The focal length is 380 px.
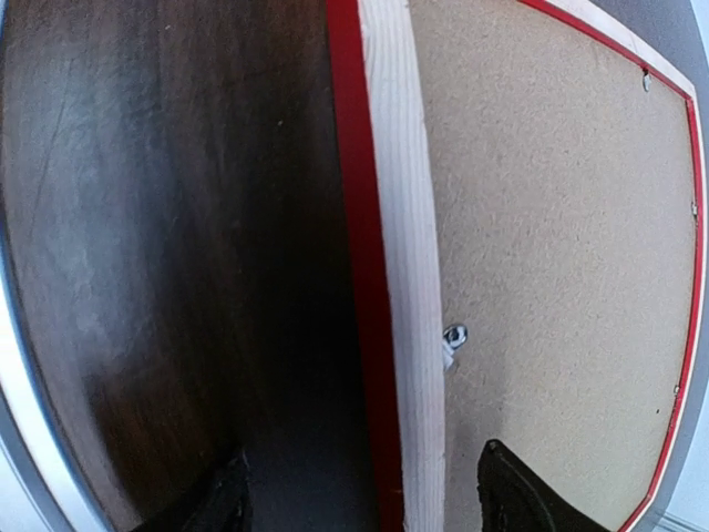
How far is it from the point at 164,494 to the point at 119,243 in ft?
0.235

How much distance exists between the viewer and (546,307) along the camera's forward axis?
130mm

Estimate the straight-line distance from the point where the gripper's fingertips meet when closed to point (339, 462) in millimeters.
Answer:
20

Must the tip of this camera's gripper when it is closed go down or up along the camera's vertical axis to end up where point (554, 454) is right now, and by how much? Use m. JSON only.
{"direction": "down", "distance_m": 0.038}

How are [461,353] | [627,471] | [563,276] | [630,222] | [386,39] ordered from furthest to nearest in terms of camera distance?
[627,471]
[630,222]
[563,276]
[461,353]
[386,39]

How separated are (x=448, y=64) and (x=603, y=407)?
18.8 centimetres

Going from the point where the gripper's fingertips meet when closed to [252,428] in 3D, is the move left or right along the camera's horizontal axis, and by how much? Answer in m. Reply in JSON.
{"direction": "left", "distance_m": 0.032}

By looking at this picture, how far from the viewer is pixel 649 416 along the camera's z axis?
8.58 inches

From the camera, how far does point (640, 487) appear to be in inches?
9.91

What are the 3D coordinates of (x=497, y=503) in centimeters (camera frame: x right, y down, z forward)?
(3.5, 6.1, 7.8)

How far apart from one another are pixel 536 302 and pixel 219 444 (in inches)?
4.52

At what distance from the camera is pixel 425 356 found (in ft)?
0.310

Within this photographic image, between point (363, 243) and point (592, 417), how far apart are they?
0.536 ft

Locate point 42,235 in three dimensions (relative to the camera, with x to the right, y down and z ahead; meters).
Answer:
(-0.075, -0.007, 0.067)

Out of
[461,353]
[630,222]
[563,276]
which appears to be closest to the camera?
[461,353]

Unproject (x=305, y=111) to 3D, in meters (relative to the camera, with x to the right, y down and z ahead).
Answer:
(-0.015, -0.040, 0.094)

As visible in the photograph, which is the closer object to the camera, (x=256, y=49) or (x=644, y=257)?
(x=256, y=49)

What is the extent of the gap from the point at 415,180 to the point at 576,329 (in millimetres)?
108

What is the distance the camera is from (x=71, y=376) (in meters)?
0.072

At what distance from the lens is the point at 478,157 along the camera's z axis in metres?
0.108

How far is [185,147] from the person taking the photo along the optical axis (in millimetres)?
81

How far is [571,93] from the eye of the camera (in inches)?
5.13

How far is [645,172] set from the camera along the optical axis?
0.169 meters

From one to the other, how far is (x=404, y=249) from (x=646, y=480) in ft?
1.291

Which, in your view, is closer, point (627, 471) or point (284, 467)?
point (284, 467)

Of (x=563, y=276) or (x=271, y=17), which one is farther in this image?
(x=563, y=276)

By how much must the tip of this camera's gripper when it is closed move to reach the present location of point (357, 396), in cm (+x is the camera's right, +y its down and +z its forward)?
(-0.2, -1.5, 1.7)
